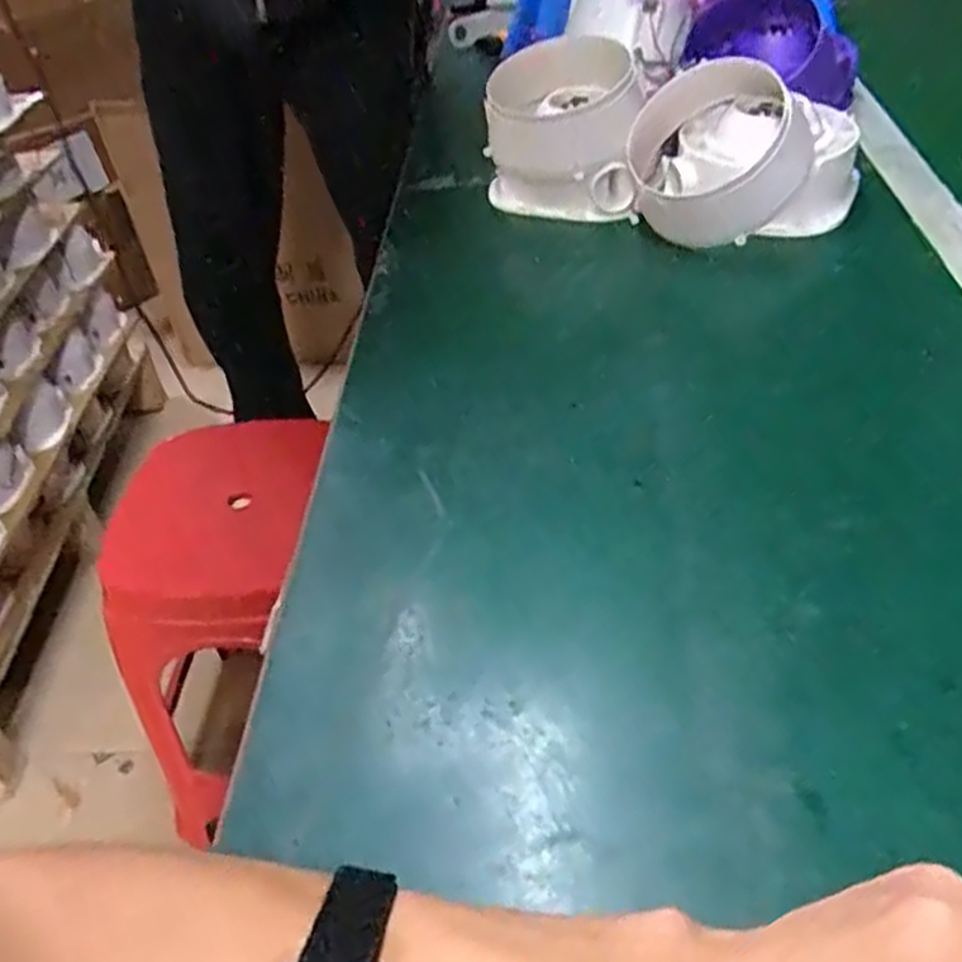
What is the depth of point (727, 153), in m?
0.573
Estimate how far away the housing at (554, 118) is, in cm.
70.2
